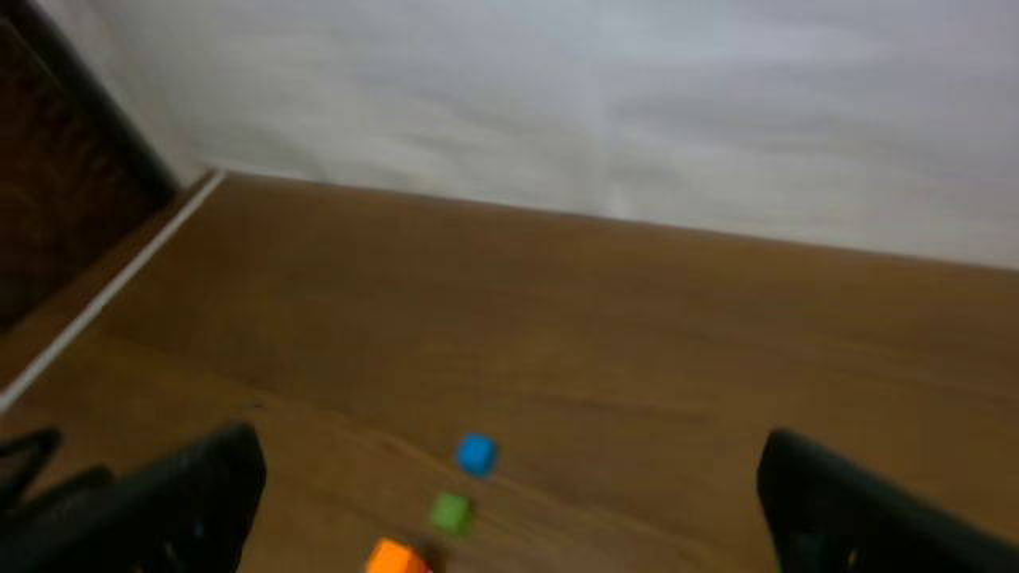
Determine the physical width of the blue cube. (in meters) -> 0.038
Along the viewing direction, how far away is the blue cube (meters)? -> 0.489
